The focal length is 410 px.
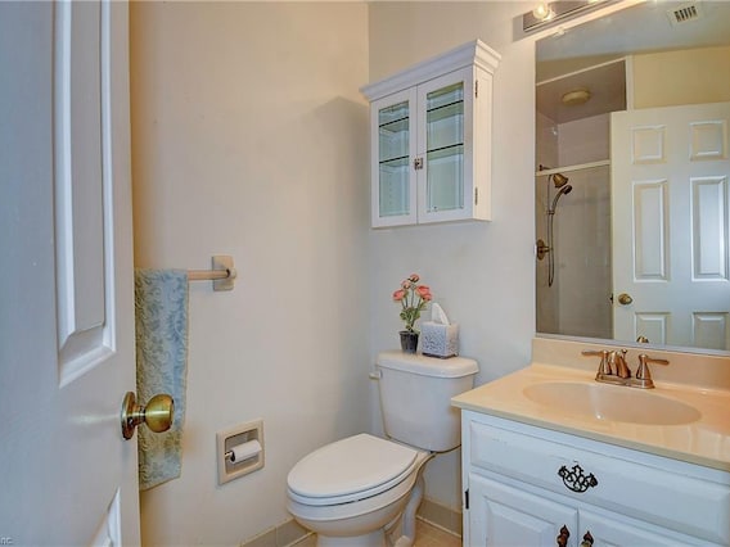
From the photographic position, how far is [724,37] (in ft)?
3.62

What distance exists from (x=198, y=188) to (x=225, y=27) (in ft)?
1.97

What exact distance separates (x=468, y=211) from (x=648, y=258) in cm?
59

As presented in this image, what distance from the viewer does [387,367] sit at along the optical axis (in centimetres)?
164

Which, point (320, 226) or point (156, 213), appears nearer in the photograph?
point (156, 213)

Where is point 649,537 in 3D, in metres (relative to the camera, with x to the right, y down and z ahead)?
(0.61, 0.56, 0.84)

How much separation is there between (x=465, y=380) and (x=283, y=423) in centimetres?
76

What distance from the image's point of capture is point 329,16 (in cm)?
184

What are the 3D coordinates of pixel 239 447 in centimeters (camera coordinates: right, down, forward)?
(-46, 64, 151)

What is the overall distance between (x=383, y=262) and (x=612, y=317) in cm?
100

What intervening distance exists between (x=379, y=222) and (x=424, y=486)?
3.90 ft

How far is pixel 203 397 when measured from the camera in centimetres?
143

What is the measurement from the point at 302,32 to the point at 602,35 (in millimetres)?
1158

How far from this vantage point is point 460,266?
167cm

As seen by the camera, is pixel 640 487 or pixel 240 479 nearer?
pixel 640 487

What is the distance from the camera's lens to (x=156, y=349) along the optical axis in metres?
1.14

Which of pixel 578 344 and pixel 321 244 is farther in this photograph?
pixel 321 244

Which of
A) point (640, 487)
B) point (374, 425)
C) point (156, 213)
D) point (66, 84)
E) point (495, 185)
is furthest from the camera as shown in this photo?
point (374, 425)

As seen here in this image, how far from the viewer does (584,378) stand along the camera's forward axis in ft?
4.25

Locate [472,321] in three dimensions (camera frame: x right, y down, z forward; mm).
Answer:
(440, 197, 1640)

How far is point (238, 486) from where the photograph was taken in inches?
60.3

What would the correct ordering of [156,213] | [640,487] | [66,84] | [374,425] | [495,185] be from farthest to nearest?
1. [374,425]
2. [495,185]
3. [156,213]
4. [640,487]
5. [66,84]

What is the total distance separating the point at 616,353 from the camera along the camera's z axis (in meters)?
1.24
